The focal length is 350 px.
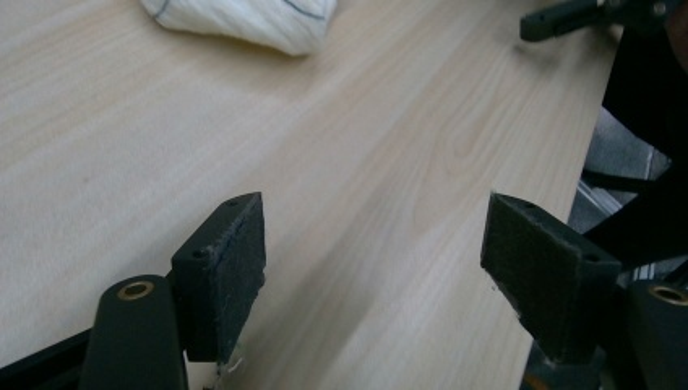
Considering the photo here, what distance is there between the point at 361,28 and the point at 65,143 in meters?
0.145

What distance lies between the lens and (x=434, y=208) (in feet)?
0.527

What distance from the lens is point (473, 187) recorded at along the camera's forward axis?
17.5cm

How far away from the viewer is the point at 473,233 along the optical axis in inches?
6.44

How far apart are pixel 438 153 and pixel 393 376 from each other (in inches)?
4.05

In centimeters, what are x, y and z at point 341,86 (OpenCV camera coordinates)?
(-0.1, -5.2, 16.8)

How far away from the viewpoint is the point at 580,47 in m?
0.276

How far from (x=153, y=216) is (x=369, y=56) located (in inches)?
5.09

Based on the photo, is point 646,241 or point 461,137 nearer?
point 461,137

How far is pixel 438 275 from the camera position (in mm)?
148

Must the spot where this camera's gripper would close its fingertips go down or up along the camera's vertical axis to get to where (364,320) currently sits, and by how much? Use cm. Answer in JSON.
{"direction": "down", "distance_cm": 3.9}

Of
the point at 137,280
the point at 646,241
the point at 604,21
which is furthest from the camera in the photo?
the point at 646,241

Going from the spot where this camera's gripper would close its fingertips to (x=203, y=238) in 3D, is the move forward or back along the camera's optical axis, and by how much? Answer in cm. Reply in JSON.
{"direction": "back", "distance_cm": 4.0}

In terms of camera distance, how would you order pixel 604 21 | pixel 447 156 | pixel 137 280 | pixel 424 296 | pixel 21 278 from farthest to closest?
pixel 604 21 → pixel 447 156 → pixel 424 296 → pixel 21 278 → pixel 137 280

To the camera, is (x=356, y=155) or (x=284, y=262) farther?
(x=356, y=155)

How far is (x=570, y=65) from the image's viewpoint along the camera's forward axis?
0.850 ft

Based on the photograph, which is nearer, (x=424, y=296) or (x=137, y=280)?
(x=137, y=280)

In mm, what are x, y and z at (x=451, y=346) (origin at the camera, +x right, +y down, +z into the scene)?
(42, 60, 138)

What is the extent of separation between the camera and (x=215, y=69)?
14.7cm

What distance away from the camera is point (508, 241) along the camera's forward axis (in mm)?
90

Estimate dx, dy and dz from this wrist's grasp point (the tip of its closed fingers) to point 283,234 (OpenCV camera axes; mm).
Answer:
(-32, 7, 17)

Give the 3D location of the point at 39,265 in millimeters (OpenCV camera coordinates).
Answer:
(-88, 20, 101)

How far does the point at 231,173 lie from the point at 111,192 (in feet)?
0.128

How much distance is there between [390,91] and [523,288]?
0.403ft

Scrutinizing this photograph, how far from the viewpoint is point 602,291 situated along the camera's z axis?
66mm

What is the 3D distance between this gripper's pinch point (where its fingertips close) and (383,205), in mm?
39

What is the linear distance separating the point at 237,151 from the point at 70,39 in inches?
2.86
